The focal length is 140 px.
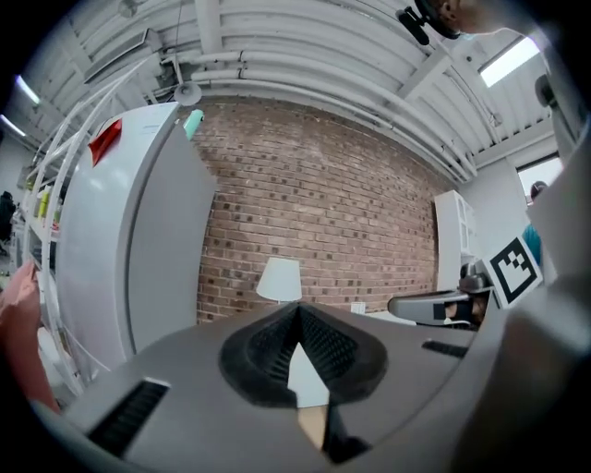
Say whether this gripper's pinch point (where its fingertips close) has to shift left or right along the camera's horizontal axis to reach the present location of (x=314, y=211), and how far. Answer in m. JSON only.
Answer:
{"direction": "right", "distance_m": 0.109}

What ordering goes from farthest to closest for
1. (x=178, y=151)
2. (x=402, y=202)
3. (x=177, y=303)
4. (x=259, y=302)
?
(x=402, y=202)
(x=259, y=302)
(x=177, y=303)
(x=178, y=151)

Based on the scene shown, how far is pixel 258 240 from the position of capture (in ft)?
2.725

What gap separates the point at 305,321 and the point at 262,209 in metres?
0.833

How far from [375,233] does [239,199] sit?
1031 millimetres

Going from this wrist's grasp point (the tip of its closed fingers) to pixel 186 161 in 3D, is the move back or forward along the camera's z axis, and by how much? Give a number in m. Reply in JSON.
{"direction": "forward", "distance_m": 0.307}

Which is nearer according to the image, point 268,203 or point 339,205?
point 268,203

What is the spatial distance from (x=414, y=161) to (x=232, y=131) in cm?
208.3

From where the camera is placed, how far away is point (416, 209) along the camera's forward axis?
48.26 inches

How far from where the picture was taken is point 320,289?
34.53 inches

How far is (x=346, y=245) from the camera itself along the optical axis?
960 millimetres

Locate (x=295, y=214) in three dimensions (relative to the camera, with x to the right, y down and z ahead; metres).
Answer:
(-0.014, -0.141, 0.903)

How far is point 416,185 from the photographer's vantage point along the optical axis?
4.247 feet

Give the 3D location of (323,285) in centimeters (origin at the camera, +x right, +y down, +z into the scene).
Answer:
(17.4, 32.8, 88.4)

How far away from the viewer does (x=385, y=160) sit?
47.11 inches

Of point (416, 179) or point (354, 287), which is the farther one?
point (416, 179)

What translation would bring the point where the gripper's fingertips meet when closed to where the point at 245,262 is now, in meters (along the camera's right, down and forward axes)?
(-0.318, 0.105, 0.688)

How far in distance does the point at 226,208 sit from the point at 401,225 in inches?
56.66

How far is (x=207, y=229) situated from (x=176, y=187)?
1.348 ft

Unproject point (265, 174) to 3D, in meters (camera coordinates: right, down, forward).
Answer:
(-0.216, -0.424, 0.894)

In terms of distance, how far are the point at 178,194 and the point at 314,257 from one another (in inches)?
31.03

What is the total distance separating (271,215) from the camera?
2.851 ft

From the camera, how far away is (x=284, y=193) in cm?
90.6

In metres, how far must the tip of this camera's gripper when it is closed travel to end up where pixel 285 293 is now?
0.471

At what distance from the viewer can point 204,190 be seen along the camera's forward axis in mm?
617

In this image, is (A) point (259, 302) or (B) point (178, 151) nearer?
(B) point (178, 151)

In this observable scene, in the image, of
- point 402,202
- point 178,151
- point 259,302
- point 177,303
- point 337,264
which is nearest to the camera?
point 178,151
